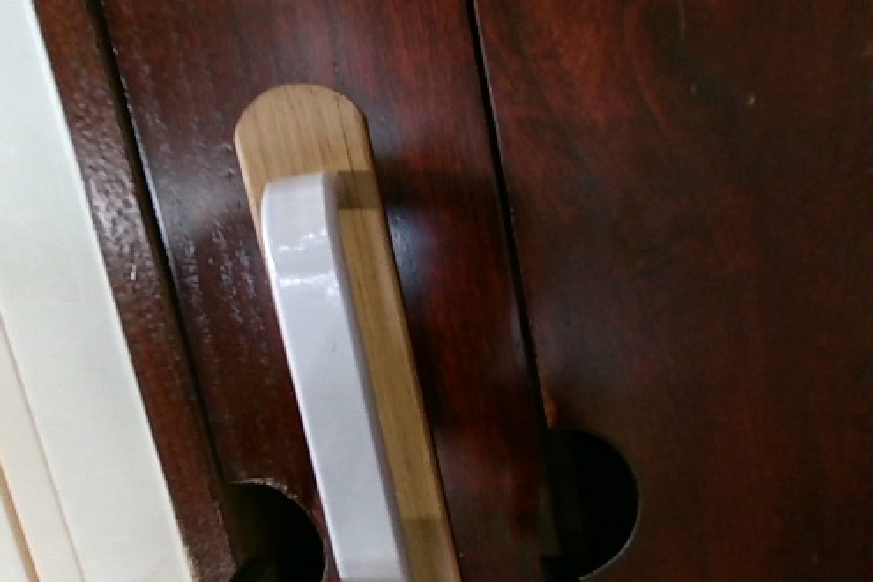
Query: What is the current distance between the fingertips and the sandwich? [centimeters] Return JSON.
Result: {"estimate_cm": null}
